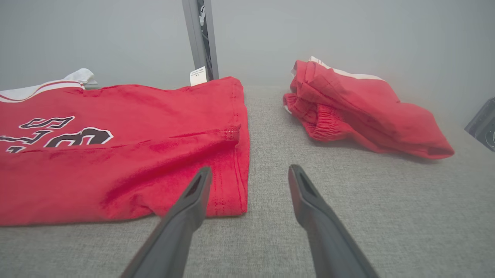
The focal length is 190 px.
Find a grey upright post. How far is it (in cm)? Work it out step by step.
Position in the image: (198, 39)
Opposite edges: (189, 40), (214, 38)
Span in the image = √((214 − 189)² + (40 − 38)²) = 25 px
Real span ≈ 7.0 cm
Depth = focal length × real span / span in the image = 190 × 7.0 / 25 = 53.2 cm
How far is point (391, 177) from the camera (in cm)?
16.9
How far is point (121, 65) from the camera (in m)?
0.57
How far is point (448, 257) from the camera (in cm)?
12.0
